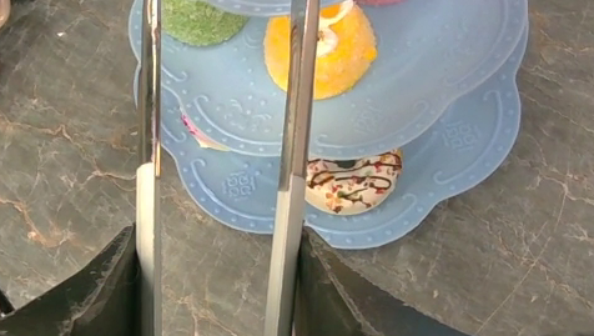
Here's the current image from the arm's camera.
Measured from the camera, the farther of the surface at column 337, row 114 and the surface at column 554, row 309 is the surface at column 554, row 309.
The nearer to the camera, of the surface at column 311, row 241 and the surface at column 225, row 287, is the surface at column 311, row 241.
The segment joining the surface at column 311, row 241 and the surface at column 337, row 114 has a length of 15 cm.
